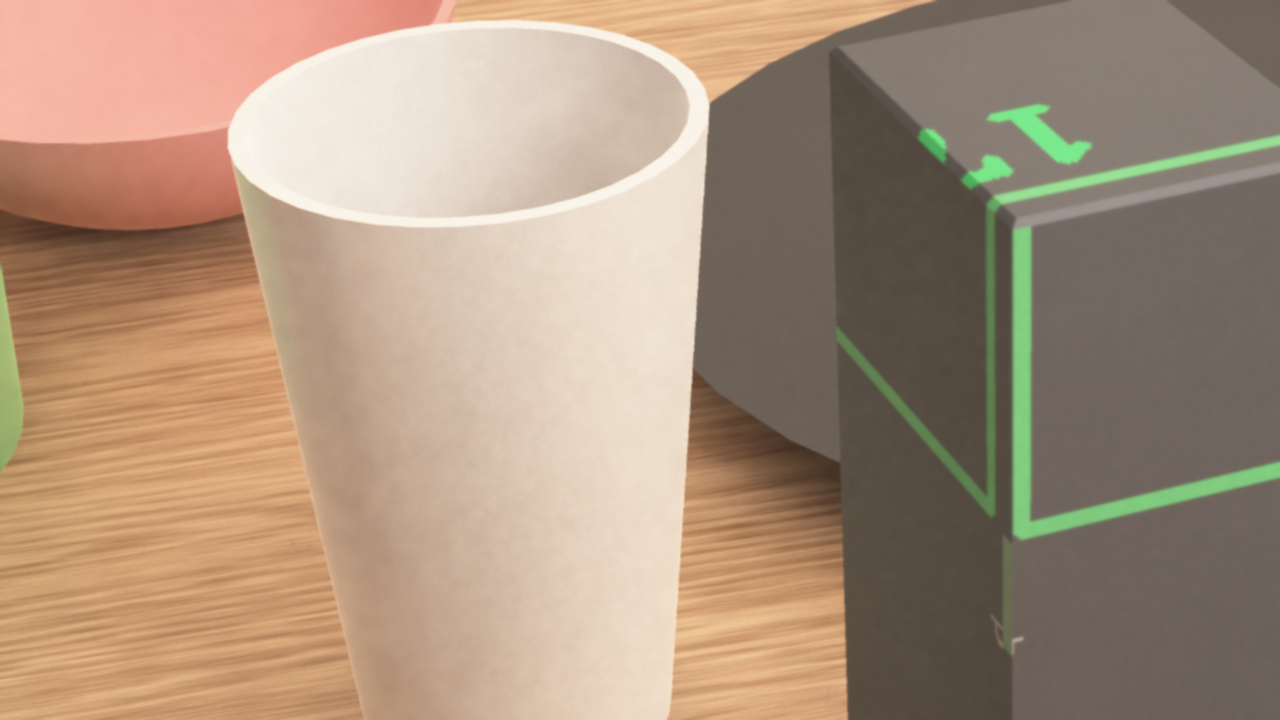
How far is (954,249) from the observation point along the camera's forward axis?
1.178 feet

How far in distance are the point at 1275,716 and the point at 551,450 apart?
7.25 inches

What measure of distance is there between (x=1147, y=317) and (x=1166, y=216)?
0.037 ft

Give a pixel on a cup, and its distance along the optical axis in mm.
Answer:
(488, 354), 533 mm

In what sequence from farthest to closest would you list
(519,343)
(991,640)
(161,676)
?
(161,676) → (519,343) → (991,640)

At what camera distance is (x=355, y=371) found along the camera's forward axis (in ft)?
1.776

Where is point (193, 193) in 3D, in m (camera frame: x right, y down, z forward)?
(-0.097, -0.036, 0.745)

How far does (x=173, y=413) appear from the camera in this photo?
707 millimetres

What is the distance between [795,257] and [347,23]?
159 millimetres

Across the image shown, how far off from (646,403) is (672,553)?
3.8 centimetres

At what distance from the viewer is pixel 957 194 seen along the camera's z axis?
0.355 m

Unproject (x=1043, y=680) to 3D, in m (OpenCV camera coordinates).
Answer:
(0.043, 0.034, 0.371)

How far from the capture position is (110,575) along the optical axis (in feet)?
2.145

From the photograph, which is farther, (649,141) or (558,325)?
(649,141)

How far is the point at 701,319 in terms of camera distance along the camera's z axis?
27.35 inches

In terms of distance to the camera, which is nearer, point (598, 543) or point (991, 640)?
point (991, 640)

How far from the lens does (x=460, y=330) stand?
53.1cm

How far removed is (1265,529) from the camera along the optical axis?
1.220ft
